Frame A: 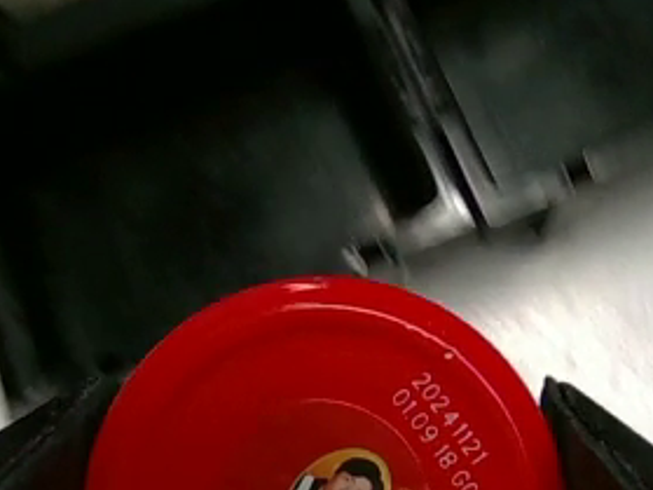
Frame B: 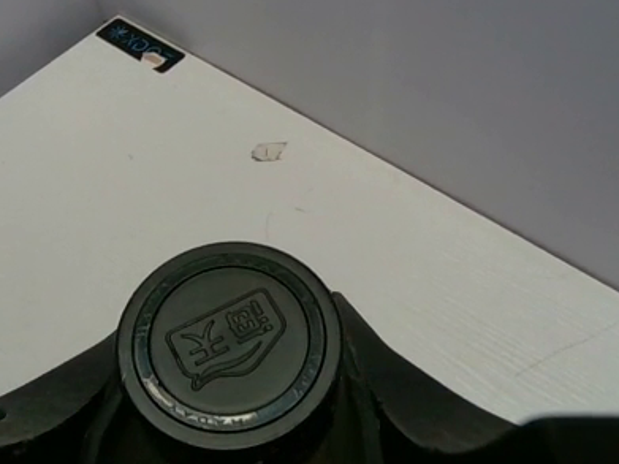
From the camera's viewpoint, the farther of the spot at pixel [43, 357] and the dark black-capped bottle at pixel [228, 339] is the spot at pixel [43, 357].
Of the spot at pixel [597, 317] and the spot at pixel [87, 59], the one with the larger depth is the spot at pixel [87, 59].
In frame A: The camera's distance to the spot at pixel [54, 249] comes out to 15 in.
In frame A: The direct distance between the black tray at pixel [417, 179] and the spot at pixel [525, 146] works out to 3 in.
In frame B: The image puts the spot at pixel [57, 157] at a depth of 22 in.
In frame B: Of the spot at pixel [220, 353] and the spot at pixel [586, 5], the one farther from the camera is the spot at pixel [586, 5].
